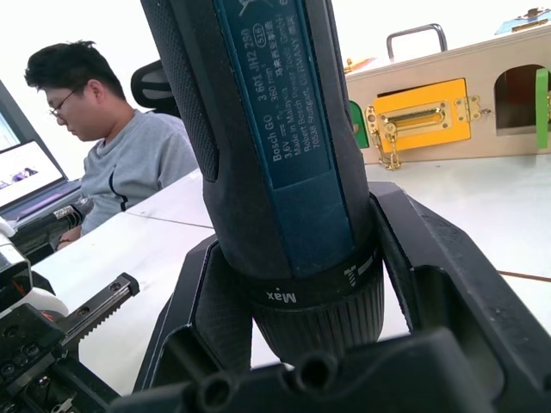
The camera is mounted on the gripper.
What's the camera depth reading for pixel (179,322)?
[A] 3.2 centimetres
[B] 6.1 centimetres
-> B
Need the camera-distance difference: the person at (112,155) minus pixel (493,106).
[A] 59.2 centimetres
[B] 30.8 centimetres
[C] 16.0 centimetres
-> A
Need depth of pixel (199,320) from the camera.
[A] 4.0 centimetres
[B] 6.2 centimetres
[C] 9.5 centimetres
[D] 2.6 centimetres
-> B
